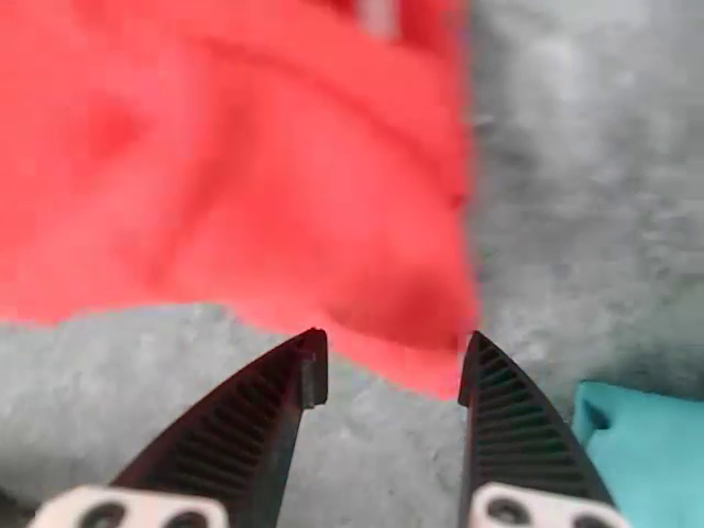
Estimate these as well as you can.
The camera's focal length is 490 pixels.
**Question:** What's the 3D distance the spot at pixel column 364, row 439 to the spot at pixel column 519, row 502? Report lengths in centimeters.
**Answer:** ~12.6 centimeters

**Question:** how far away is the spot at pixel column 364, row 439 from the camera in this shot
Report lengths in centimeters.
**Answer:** 19.4 centimeters, roughly.

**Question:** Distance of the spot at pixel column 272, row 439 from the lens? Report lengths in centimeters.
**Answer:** About 9.3 centimeters.

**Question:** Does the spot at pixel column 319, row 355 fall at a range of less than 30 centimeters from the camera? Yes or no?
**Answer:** Yes

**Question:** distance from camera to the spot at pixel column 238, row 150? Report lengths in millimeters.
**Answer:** Depth: 143 millimeters.

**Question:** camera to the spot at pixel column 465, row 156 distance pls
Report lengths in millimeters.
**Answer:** It's about 143 millimeters away.

